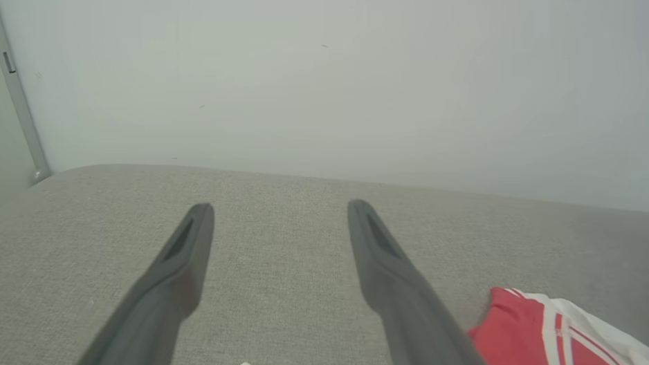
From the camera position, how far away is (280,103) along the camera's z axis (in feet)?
1.958

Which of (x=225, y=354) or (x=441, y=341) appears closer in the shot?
(x=441, y=341)

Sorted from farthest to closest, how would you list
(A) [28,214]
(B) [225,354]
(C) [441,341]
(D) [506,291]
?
(A) [28,214]
(D) [506,291]
(B) [225,354]
(C) [441,341]

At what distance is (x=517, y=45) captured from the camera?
558mm

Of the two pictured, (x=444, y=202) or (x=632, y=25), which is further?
(x=632, y=25)

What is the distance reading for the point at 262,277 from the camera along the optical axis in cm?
28.9

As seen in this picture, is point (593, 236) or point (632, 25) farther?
point (632, 25)

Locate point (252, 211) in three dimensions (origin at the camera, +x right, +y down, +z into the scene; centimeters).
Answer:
(-8.3, 3.3, 38.0)

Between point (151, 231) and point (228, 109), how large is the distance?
33.0 centimetres

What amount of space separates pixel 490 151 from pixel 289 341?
54.2 cm

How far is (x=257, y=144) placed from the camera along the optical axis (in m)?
0.634

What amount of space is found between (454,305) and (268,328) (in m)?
0.153

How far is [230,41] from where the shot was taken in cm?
55.0

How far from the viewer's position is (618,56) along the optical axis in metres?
0.568

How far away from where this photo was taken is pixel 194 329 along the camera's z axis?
0.782 ft

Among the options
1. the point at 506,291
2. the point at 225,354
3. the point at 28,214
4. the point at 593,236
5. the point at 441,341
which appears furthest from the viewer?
the point at 593,236

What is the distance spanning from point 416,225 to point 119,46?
555mm

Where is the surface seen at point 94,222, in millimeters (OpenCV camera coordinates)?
(-243, 42, 336)

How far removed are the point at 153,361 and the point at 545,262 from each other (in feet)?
1.280

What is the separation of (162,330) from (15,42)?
2.453 ft

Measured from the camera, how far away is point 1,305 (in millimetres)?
235

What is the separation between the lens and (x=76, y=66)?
0.562 m

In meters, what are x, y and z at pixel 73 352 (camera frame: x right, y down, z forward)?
(-0.171, 0.117, 0.212)
